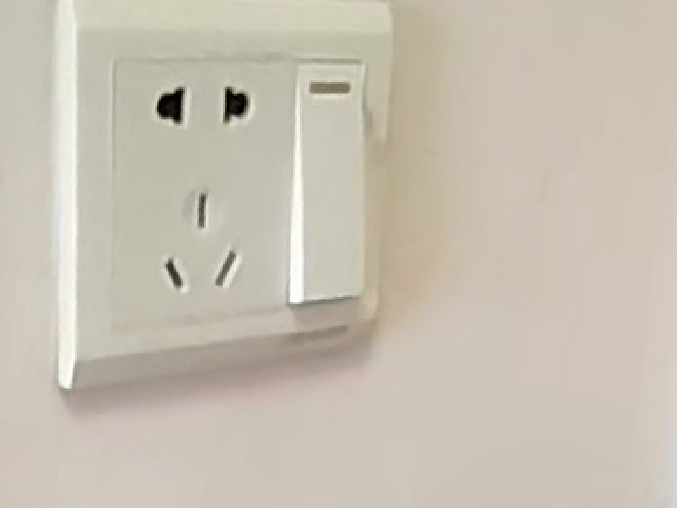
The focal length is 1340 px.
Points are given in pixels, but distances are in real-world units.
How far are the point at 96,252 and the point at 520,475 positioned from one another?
165 millimetres

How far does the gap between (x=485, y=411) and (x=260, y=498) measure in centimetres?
7.8

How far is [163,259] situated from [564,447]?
160 millimetres

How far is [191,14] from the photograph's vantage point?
0.989ft

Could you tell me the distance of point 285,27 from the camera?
0.315 m

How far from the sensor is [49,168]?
0.294m

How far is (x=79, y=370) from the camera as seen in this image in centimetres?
29.7

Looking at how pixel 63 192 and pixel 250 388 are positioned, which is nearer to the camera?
pixel 63 192

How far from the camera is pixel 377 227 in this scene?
341 mm

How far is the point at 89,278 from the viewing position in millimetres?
292

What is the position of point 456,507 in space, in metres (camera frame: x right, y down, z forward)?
(0.034, 0.073, 0.386)

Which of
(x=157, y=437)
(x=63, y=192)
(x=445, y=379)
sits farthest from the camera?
(x=445, y=379)

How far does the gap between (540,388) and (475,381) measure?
0.024 metres

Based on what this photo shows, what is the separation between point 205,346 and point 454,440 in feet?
0.317

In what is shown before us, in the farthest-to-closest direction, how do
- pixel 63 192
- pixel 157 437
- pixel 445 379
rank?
pixel 445 379 → pixel 157 437 → pixel 63 192

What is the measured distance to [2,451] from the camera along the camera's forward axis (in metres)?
0.298

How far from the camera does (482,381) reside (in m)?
0.384

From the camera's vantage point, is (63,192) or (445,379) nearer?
(63,192)

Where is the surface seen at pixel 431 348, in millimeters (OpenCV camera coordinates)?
(25, 26, 370)

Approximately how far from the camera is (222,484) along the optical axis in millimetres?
332

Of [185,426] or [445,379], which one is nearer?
[185,426]

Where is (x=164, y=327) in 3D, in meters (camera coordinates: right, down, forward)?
(-0.040, 0.017, 0.306)

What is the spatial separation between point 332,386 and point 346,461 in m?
0.023
